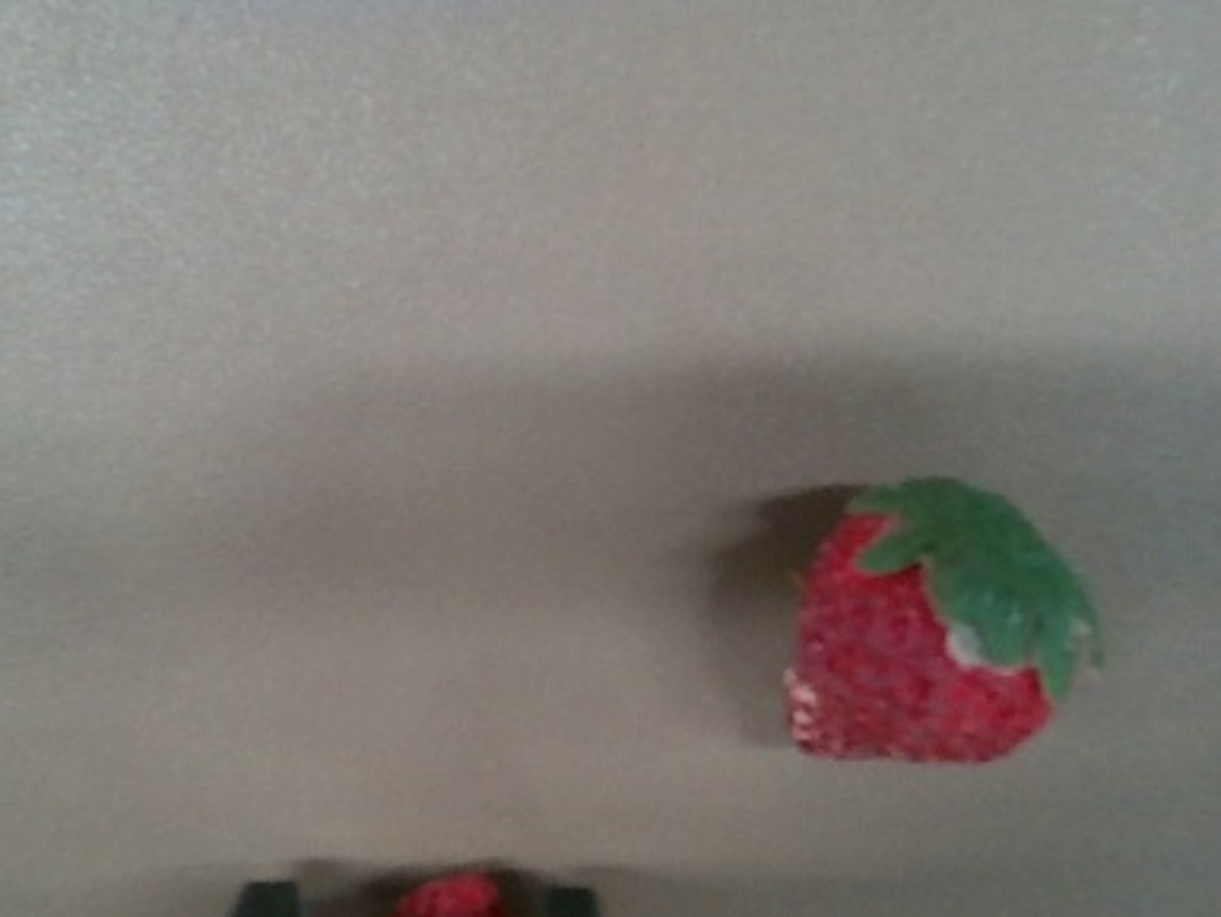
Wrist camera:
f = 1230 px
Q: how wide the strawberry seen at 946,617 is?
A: About 3.1 centimetres.
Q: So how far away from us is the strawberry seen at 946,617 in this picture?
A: 12.6 centimetres.
